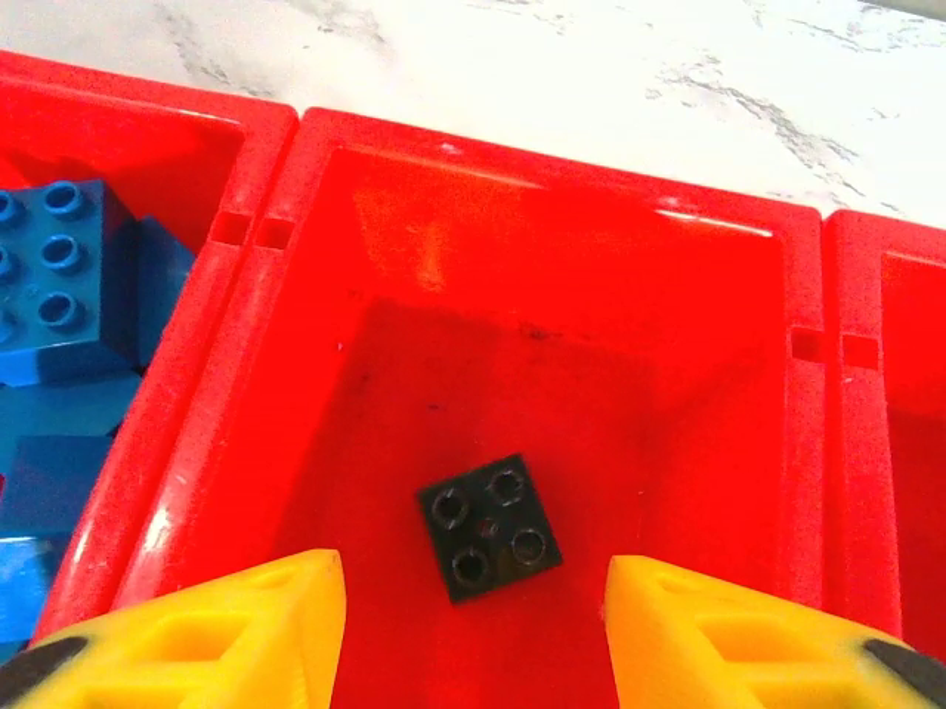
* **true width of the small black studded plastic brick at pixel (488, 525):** 3.1 centimeters.
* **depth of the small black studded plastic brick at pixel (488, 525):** 15.7 centimeters.
